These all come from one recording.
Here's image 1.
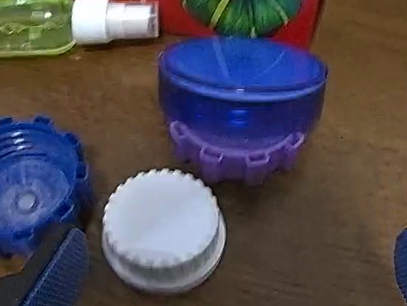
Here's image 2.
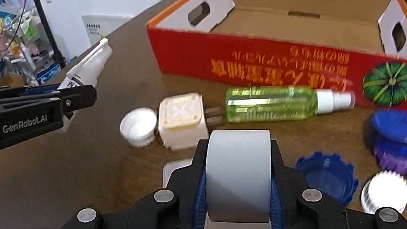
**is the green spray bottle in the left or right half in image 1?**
left

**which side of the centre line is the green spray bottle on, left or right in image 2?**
right

